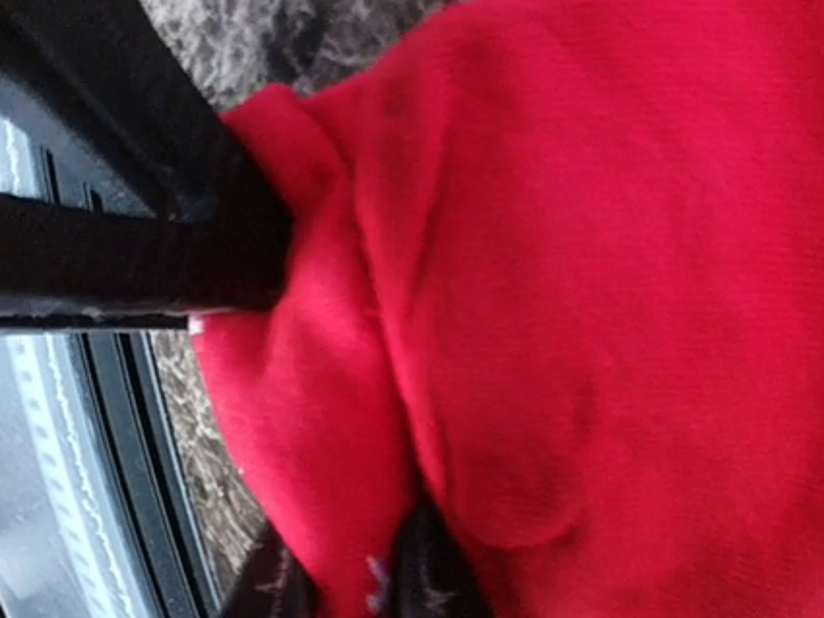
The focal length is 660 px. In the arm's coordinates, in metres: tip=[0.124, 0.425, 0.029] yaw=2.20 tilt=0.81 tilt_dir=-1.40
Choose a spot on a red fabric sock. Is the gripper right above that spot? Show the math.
Red fabric sock: at (636, 289)
Spot straight below the gripper: (357, 536)
Gap right in the image ≈ 0.027 m
Gap up in the image ≈ 0.035 m
Image right, in the arm's axes = (cos(yaw), sin(yaw)) = (cos(2.20), sin(2.20)) = (-0.589, 0.808)
Image up, in the arm's axes = (-sin(yaw), cos(yaw)) = (-0.808, -0.589)
Move = gap right * image right + gap up * image up = 0.027 * (-0.589, 0.808) + 0.035 * (-0.808, -0.589) = (-0.044, 0.001) m
Target = tip + move = (0.124, 0.425) + (-0.044, 0.001) = (0.080, 0.426) m
Distance to move = sqrt((-0.044)^2 + 0.001^2) = 0.044 m
Lined up (within 0.02 m)? 0.044 >= 0.02, so no
